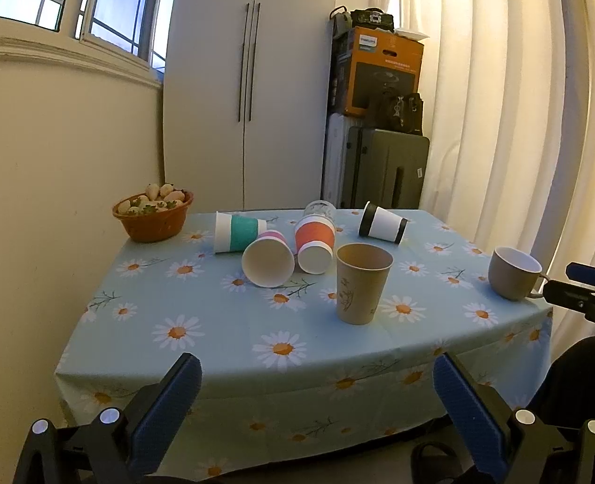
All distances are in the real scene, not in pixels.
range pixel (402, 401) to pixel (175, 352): 0.325 metres
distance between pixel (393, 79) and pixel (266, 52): 0.753 metres
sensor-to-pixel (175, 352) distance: 0.293 metres
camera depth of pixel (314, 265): 0.453 metres
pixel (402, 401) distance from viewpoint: 0.364 metres
